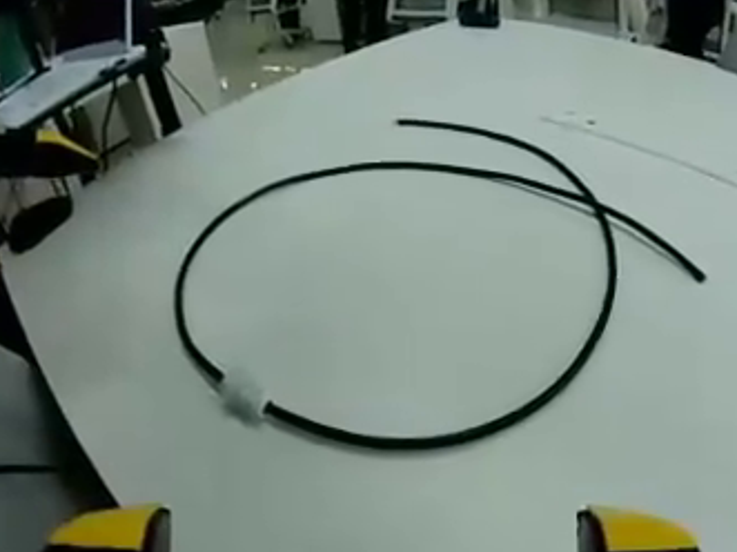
Seen from the camera, the gland seen at (248, 395) lies at a depth of 25.4 centimetres.
For point (502, 328) versus point (551, 499), closer to the camera is point (551, 499).
Between point (319, 152) and point (388, 526), the nearer to the camera turns out to be point (388, 526).
